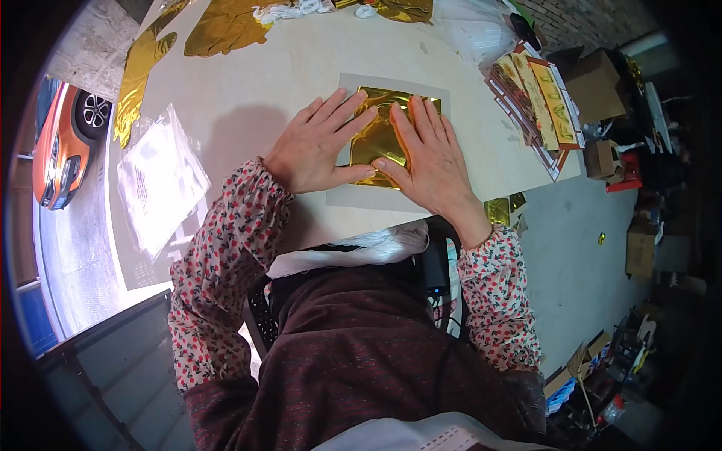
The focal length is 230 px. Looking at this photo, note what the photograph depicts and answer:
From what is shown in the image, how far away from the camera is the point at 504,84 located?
0.923 feet

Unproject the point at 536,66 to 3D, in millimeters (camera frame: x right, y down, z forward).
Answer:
(334, -307, 271)

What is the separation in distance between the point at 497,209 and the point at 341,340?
0.81 m

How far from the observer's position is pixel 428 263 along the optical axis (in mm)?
587

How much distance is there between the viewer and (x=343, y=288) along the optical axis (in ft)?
1.40

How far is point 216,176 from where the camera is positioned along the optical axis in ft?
0.90

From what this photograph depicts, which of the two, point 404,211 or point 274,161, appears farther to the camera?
point 404,211

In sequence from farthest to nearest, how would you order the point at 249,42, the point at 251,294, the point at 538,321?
the point at 538,321 → the point at 251,294 → the point at 249,42

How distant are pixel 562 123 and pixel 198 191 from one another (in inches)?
24.80

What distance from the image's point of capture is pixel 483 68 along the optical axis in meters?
0.30

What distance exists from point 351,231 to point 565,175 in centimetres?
43.2

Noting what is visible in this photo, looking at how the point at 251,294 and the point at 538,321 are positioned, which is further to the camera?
the point at 538,321

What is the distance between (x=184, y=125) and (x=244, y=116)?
11.8 centimetres

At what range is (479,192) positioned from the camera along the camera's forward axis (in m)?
0.31

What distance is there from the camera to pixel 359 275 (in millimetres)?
452

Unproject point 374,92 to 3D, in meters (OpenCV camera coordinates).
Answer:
(0.013, -0.183, 0.284)

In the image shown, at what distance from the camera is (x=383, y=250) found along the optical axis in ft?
1.53

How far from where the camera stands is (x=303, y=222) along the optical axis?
28.9 cm

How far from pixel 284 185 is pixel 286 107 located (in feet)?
0.42

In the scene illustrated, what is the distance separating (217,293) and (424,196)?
27.4 cm

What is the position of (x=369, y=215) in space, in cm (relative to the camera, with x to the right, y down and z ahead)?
(0.6, -1.2, 30.1)

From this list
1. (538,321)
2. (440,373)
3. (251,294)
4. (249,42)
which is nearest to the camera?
(440,373)

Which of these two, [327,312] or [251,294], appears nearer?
[327,312]
